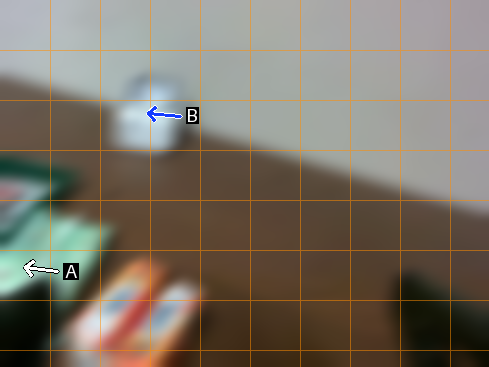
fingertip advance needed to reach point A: 13 centimeters
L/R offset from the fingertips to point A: left 15 centimeters
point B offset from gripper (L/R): left 11 centimeters
